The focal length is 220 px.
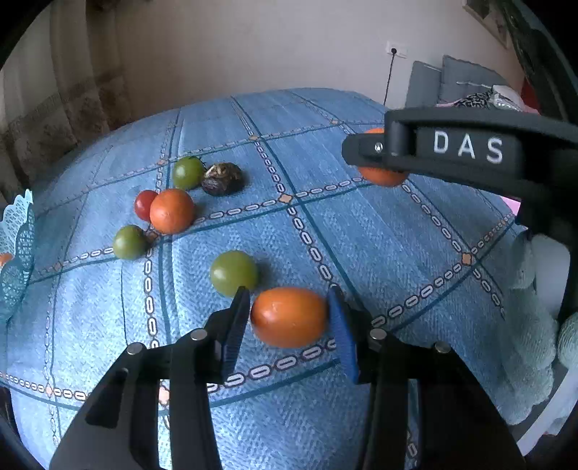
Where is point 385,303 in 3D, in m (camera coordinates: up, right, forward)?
(-0.045, 0.067, 0.136)

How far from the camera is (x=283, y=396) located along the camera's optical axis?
0.100m

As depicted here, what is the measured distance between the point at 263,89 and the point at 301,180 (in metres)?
1.029

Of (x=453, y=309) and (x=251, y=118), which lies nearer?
(x=453, y=309)

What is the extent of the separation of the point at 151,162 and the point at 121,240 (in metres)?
0.155

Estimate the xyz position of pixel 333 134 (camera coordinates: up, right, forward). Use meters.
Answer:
(0.142, 0.065, 0.278)

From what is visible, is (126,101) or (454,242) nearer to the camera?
(454,242)

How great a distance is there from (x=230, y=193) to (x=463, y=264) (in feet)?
0.729

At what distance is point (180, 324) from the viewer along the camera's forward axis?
0.124 meters

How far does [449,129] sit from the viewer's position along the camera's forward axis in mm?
38

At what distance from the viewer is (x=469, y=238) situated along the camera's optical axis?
0.534ft

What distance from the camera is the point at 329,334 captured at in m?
0.123

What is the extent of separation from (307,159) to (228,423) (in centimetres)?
25.2

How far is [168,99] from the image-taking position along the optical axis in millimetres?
821

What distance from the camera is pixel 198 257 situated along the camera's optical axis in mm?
157

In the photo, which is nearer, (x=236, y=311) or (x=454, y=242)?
(x=236, y=311)

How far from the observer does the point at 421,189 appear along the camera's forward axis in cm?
20.4

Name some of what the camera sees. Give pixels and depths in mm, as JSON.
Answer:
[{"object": "blue checked cloth", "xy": [379, 235], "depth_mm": 173}, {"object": "smooth oval orange fruit", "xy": [289, 318], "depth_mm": 101}, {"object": "dark brown wrinkled fruit", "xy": [222, 178], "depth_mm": 189}, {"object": "red tomato", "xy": [146, 204], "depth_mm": 166}]
